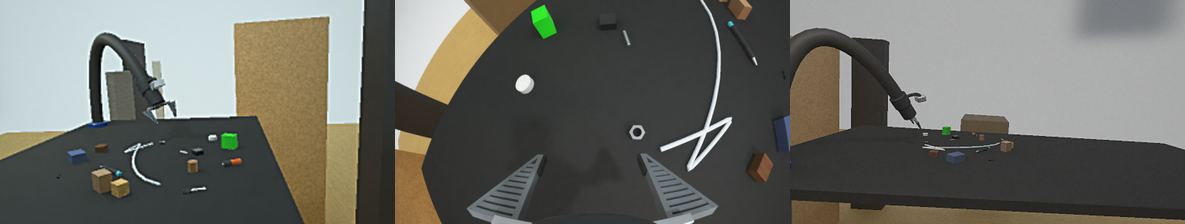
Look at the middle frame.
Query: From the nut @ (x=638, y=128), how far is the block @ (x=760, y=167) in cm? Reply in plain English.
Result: ~18.6 cm
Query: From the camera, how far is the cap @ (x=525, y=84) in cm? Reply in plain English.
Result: Depth: 22.2 cm.
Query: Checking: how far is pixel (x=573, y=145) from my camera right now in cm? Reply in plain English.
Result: Roughly 19.5 cm.
